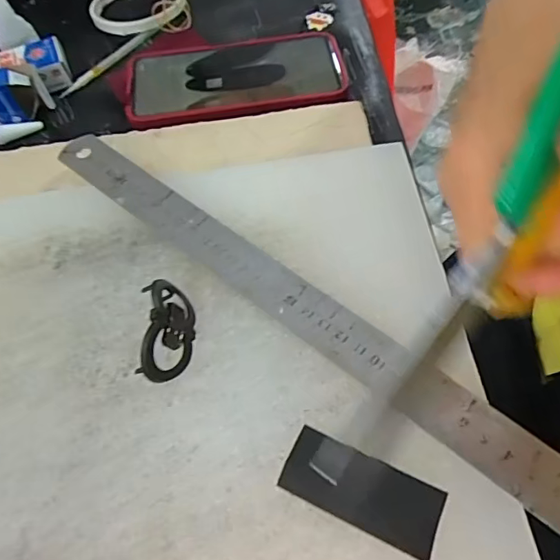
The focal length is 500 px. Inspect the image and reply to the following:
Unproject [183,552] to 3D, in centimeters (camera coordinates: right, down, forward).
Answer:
(-3.6, 10.2, 18.8)

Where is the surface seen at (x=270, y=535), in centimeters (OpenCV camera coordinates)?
(-0.4, 9.6, 18.8)

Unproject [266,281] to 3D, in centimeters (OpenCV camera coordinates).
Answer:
(-0.7, 0.1, 24.5)

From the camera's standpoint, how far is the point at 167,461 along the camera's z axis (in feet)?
0.675

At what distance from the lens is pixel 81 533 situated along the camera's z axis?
194mm

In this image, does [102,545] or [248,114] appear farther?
[248,114]

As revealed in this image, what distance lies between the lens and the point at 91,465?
20.8 centimetres

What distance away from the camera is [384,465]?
197 mm

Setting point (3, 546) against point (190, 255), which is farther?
point (190, 255)

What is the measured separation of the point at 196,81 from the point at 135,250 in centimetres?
18.1

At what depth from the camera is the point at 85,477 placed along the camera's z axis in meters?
0.205

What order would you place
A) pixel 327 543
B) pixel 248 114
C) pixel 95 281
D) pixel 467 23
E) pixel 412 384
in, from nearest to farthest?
1. pixel 327 543
2. pixel 412 384
3. pixel 95 281
4. pixel 248 114
5. pixel 467 23

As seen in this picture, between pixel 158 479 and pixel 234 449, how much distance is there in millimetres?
33

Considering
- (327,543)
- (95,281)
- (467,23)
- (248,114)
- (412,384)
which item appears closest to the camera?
(327,543)

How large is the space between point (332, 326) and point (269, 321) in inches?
1.16

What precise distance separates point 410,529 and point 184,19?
0.440 meters

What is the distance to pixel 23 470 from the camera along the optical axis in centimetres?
20.8

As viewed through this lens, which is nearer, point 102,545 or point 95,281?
point 102,545

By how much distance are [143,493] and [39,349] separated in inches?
3.46

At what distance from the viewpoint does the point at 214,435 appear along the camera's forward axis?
8.23 inches

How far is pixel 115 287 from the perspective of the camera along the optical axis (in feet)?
0.830

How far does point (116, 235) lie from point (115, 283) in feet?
0.102

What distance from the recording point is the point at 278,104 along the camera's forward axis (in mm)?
358
